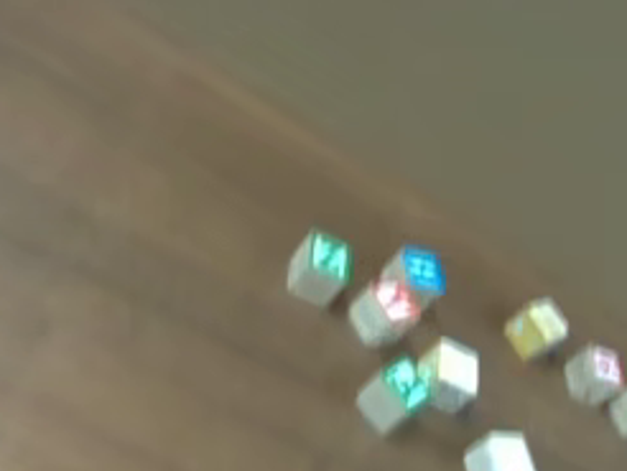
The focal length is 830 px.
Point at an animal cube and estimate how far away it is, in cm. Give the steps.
Location: (322, 258)
Edges: (305, 298), (335, 238)
Size in pixels = √((335 − 305)² + (298 − 238)²) = 67 px
Actual size ≈ 4.2 cm
Depth = focal length × actual size / size in pixels = 830 × 4.2 / 67 = 52.0 cm
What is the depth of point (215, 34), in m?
0.609
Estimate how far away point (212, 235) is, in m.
0.527
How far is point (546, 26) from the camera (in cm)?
56.2
